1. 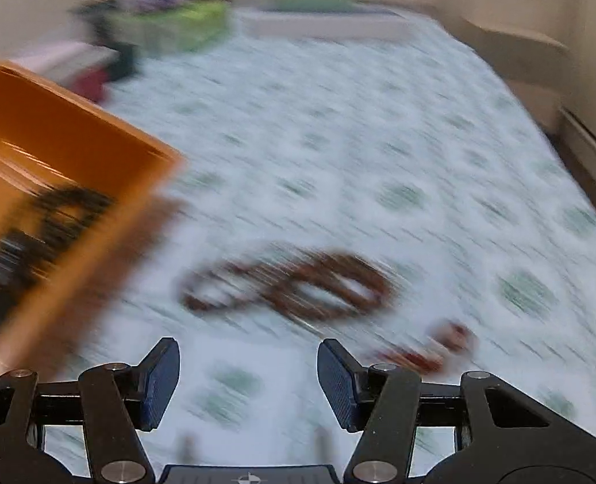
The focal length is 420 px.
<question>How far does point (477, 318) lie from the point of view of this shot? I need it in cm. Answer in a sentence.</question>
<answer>From where the picture was taken, point (477, 318) is about 24.7 centimeters away.</answer>
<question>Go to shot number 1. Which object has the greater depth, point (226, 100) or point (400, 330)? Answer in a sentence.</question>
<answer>Looking at point (226, 100) and point (400, 330), the one further back is point (226, 100).</answer>
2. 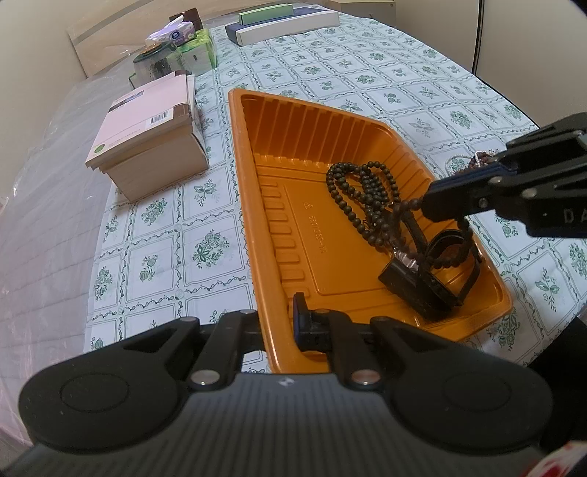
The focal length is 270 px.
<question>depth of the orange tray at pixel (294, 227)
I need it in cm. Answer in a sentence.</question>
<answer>From the lens, the orange tray at pixel (294, 227) is about 23.4 centimeters away.</answer>
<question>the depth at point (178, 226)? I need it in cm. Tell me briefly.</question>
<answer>The camera is separated from point (178, 226) by 34.8 centimeters.</answer>
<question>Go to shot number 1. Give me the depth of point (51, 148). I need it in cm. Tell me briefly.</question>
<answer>Point (51, 148) has a depth from the camera of 32.3 centimeters.</answer>
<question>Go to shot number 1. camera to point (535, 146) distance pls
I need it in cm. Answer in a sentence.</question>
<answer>The estimated depth of point (535, 146) from the camera is 45.7 centimeters.</answer>
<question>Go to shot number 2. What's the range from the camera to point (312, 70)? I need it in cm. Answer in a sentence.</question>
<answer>As far as I can tell, point (312, 70) is 54.1 centimeters from the camera.</answer>
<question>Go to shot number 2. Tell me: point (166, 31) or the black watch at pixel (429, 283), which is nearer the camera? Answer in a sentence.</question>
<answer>For point (166, 31) versus the black watch at pixel (429, 283), closer to the camera is the black watch at pixel (429, 283).</answer>
